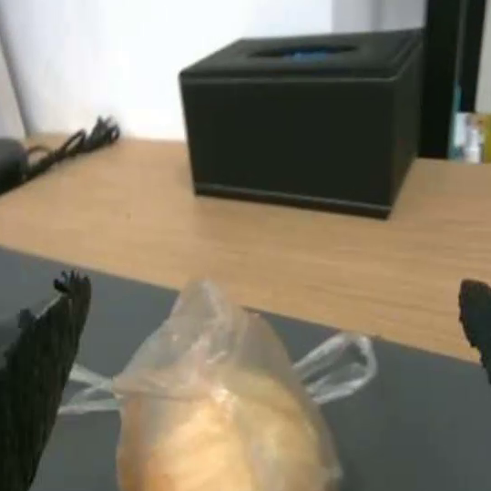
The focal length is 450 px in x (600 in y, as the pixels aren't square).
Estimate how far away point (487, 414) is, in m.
0.209
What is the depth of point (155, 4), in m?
0.562
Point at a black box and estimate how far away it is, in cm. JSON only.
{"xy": [303, 121], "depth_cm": 38.0}
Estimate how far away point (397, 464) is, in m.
0.199
